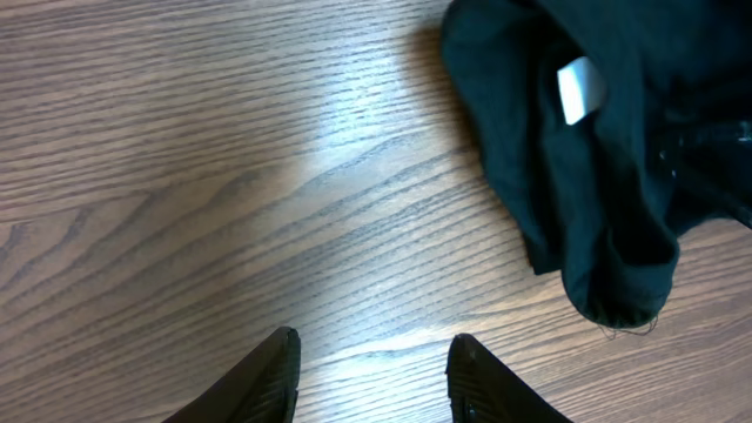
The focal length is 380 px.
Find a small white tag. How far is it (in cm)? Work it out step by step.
Location: (581, 80)
Edge pixels: (564, 67), (591, 110)
Span in pixels = √((591 − 564)² + (110 − 67)²) = 51 px
Physical span ≈ 2.8 cm
Depth = focal length × physical span / span in pixels = 380 × 2.8 / 51 = 20.9 cm
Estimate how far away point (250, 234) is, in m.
0.210
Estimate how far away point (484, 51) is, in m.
0.203
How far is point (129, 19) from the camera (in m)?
0.179
